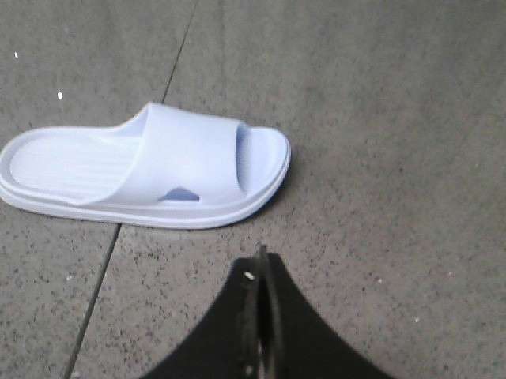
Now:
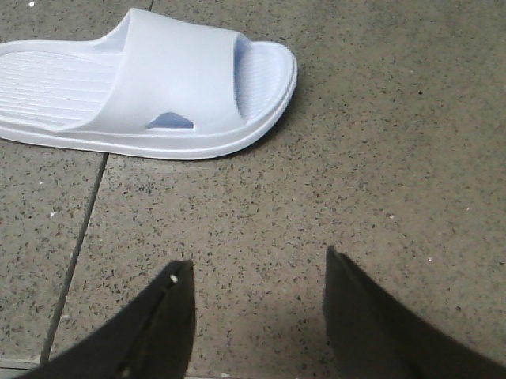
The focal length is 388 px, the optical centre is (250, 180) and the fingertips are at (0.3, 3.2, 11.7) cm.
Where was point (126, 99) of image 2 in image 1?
[143, 177]
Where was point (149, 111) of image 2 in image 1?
[162, 186]
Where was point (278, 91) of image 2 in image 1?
[274, 169]
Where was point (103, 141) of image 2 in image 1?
[118, 213]
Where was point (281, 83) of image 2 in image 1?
[276, 162]
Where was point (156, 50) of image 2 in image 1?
[170, 137]
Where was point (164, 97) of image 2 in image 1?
[175, 174]
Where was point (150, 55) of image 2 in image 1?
[164, 141]
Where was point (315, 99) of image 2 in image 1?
[307, 174]
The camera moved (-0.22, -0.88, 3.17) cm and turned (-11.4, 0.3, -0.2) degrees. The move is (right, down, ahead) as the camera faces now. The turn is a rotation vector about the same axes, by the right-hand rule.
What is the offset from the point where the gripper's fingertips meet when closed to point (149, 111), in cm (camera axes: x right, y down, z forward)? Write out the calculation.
Match in image 1: (162, 186)
Lens distortion: small
With the camera's turn undone = (162, 186) rotated by (11.4, -0.3, 0.2) degrees = (158, 108)
Shift in x = 158 - 149 = 9 px, too small to triangulate
Depth by eye ~ 25.1 cm
Right of the camera = (x - centre x) * depth / focal length = (149 - 250) * 25.1 / 388 = -6.5 cm
Down from the camera = (y - centre y) * depth / focal length = (111 - 180) * 25.1 / 388 = -4.5 cm
From the fingertips = (right, down, depth) - fingertips = (-6.5, -4.5, 25.1) - (0.3, 3.2, 11.7) = (-6.8, -7.7, 13.4) cm
Would closing now pinch that exact spot? no
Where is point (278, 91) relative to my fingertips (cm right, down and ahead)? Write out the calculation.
Match in image 1: (274, 169)
Lens distortion: small
With the camera's turn undone = (274, 169) rotated by (11.4, -0.3, 0.2) degrees = (273, 90)
Shift in x = 273 - 278 = -5 px, too small to triangulate
Depth by eye ~ 27.6 cm
Right of the camera = (x - centre x) * depth / focal length = (278 - 250) * 27.6 / 388 = 2.0 cm
Down from the camera = (y - centre y) * depth / focal length = (91 - 180) * 27.6 / 388 = -6.3 cm
From the fingertips = (right, down, depth) - fingertips = (2.0, -6.3, 27.6) - (0.3, 3.2, 11.7) = (1.7, -9.5, 15.9) cm
Would closing now pinch that exact spot? no
